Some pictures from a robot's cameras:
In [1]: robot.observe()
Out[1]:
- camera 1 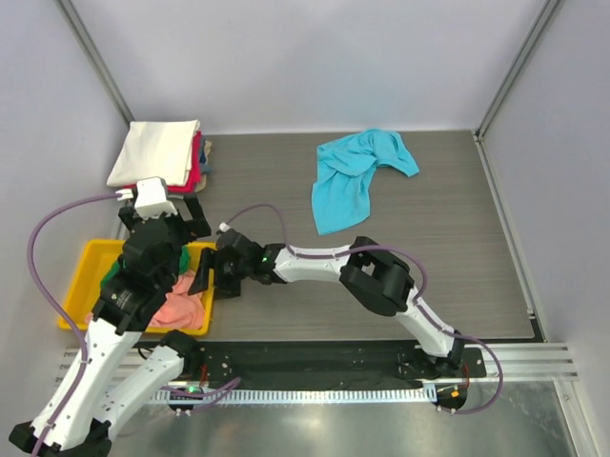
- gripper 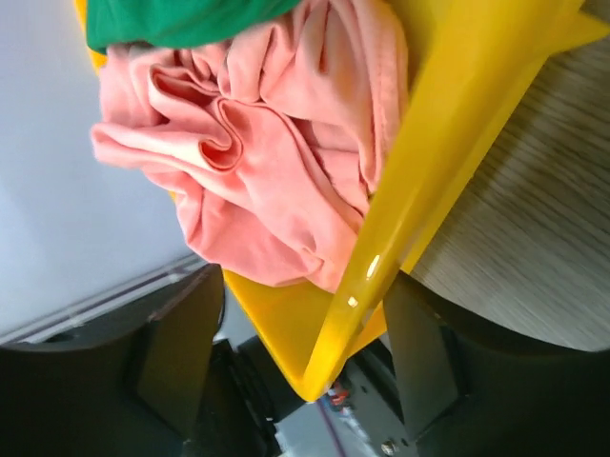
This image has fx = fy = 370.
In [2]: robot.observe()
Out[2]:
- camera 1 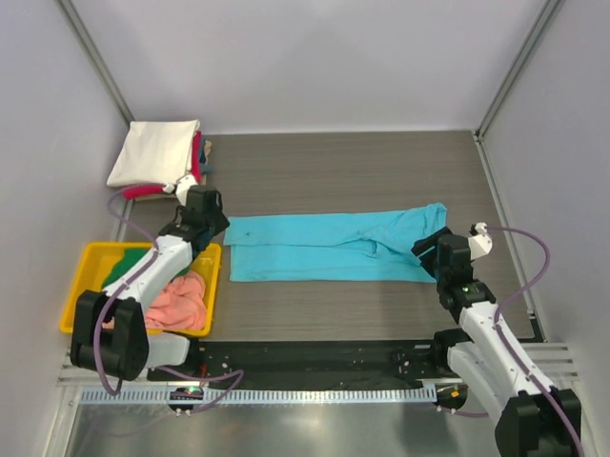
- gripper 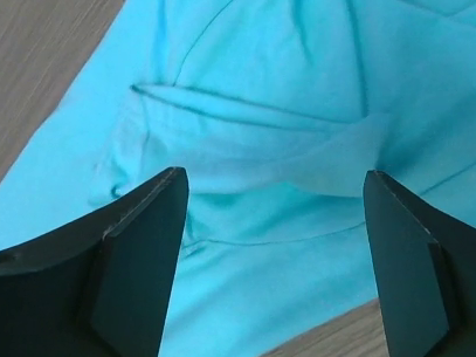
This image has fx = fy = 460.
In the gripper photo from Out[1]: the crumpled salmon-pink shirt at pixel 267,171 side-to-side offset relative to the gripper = Left by 2 cm.
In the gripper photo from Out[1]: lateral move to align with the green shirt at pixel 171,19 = Left by 5 cm.
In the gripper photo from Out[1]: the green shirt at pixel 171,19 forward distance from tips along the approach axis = 6 cm.
